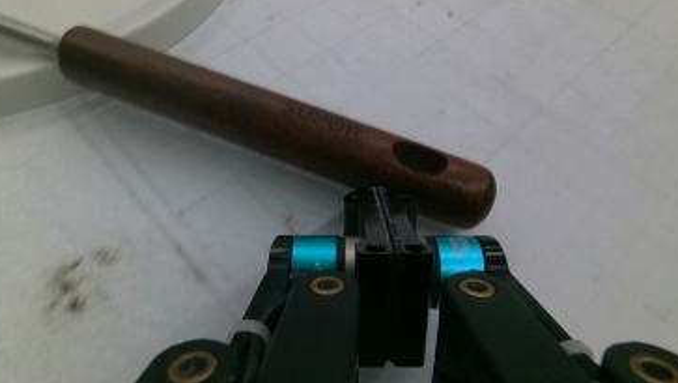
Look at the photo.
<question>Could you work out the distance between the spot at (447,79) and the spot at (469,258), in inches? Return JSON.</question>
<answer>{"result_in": 3.6}</answer>
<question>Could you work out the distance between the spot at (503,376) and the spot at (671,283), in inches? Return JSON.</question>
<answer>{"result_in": 3.8}</answer>
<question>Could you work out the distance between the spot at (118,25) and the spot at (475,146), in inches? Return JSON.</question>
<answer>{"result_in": 4.9}</answer>
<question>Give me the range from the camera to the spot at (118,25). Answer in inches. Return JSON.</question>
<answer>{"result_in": 5.3}</answer>
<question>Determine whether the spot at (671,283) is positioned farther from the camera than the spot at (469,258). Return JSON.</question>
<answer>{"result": true}</answer>
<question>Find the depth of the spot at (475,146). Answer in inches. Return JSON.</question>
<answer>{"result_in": 5.2}</answer>
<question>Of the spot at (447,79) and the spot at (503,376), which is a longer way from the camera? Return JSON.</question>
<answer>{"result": "spot at (447,79)"}</answer>
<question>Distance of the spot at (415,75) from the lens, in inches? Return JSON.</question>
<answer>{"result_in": 5.9}</answer>
